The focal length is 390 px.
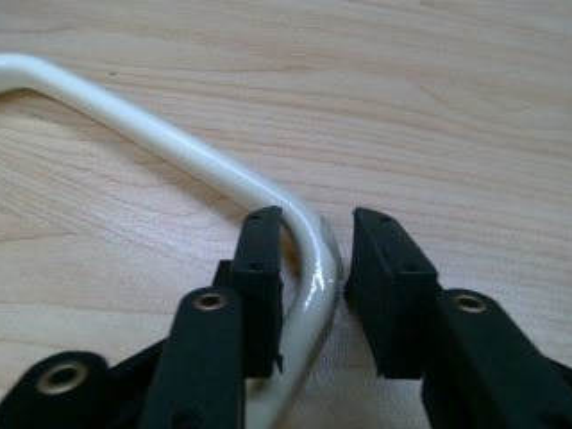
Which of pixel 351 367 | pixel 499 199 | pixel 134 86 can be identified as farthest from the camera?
pixel 134 86

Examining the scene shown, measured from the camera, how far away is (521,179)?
5.16 inches

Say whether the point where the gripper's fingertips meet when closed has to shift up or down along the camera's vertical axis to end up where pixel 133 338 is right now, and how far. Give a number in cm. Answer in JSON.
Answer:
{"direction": "down", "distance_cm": 2.7}

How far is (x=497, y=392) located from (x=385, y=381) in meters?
0.052

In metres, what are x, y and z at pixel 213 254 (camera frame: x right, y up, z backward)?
(-0.022, -0.012, -0.117)

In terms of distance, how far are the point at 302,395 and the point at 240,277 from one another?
3.5cm

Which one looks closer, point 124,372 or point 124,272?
point 124,372

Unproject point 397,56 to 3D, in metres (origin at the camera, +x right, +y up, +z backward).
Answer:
(0.048, 0.068, -0.166)

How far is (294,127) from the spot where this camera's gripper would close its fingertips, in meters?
0.050

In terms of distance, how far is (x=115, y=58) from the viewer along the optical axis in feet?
0.543

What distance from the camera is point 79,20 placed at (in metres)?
0.180

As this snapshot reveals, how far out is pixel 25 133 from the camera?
143 mm

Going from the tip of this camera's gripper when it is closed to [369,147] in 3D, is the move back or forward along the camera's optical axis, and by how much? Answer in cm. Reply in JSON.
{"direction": "forward", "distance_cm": 2.6}

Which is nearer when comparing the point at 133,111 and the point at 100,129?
the point at 133,111

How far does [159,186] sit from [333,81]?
8.1 cm

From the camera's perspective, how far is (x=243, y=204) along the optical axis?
10.4 centimetres

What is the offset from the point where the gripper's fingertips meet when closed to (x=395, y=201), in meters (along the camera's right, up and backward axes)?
(0.028, 0.011, -0.014)

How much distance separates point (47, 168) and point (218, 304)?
4.04 inches

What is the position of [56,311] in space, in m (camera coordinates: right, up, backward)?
(-0.064, -0.027, -0.107)

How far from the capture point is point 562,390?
5.0cm

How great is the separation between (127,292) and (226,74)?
96mm

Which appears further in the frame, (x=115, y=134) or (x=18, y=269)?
(x=115, y=134)

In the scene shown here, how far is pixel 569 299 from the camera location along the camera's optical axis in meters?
0.109

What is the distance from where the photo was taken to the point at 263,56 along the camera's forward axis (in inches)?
6.53

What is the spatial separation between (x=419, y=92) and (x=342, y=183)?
0.185 ft

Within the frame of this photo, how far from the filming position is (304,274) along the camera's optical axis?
0.091 meters

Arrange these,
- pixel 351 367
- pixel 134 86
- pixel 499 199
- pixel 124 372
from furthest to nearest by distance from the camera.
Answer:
pixel 134 86 → pixel 499 199 → pixel 351 367 → pixel 124 372
